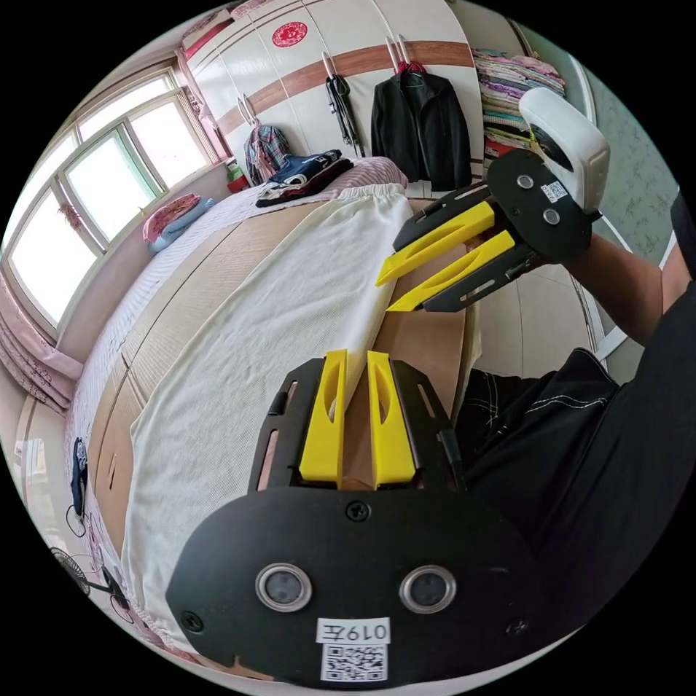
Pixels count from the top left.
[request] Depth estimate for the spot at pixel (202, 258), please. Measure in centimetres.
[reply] 77.0 cm or so.
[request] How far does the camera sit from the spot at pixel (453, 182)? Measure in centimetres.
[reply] Estimated at 140.8 cm.
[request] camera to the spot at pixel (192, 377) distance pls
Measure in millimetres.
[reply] Its depth is about 346 mm.
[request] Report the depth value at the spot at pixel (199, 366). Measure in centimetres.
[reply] Close to 35.5 cm.
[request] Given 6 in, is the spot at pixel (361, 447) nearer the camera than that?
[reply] nope
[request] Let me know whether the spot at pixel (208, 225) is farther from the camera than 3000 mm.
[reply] nope
